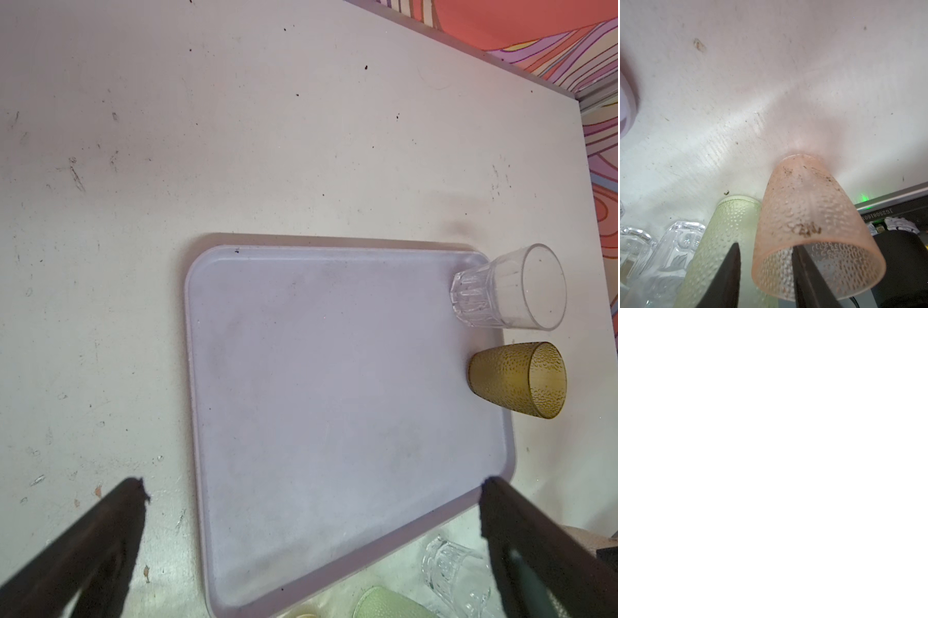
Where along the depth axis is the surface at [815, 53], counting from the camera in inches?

The distance from the camera to the surface at [815, 53] is 4.4 inches.

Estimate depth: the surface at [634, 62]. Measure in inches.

The surface at [634, 62] appears at a camera distance of 4.3 inches.

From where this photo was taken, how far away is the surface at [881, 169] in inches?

The range from the camera to the surface at [881, 169] is 6.5 inches.

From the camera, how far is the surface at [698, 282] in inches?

The camera sees the surface at [698, 282] at a depth of 4.6 inches.

